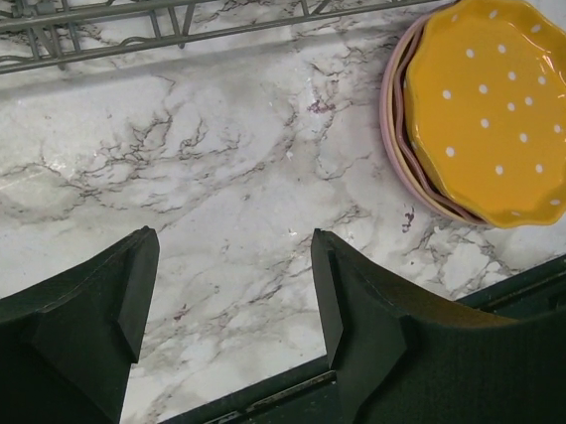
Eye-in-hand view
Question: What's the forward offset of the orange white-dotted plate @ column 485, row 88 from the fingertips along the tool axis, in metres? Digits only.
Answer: 0.195

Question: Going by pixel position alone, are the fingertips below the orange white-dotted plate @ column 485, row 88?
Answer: yes

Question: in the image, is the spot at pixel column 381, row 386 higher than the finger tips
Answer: no

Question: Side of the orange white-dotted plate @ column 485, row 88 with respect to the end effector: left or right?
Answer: right

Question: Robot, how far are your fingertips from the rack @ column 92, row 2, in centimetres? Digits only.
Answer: 23.1

